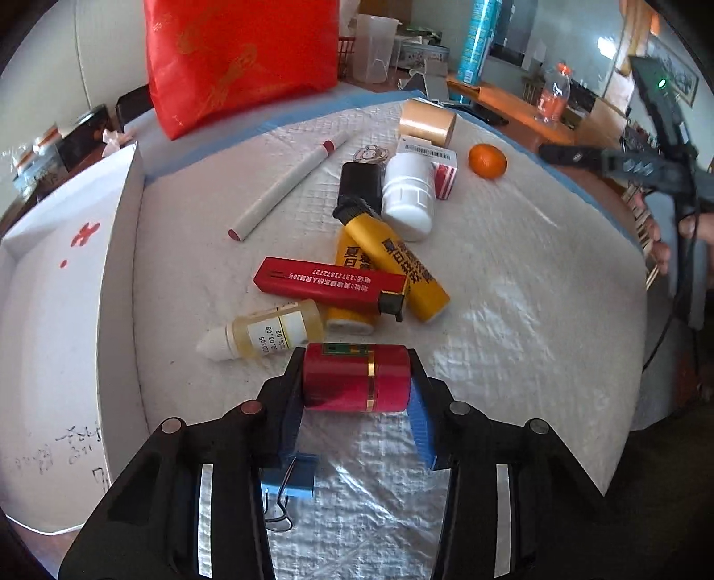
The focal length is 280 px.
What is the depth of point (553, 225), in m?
0.210
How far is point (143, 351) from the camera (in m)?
0.121
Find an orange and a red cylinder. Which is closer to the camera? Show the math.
Orange: at (487, 159), depth ≈ 22.6 cm
Red cylinder: at (343, 377), depth ≈ 9.7 cm
Compare the depths: 9.7 < 22.6
Answer: red cylinder
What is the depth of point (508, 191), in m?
0.230
